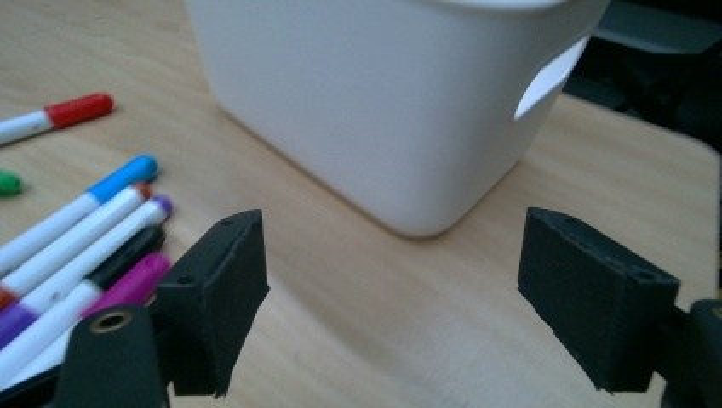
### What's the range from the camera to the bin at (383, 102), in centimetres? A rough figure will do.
18

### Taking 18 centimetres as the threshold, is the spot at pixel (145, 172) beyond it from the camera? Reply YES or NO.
YES

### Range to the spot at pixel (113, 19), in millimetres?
441

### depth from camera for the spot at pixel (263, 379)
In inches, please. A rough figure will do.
7

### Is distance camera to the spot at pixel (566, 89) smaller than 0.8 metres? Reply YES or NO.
NO

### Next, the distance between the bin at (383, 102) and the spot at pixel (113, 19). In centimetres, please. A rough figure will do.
44

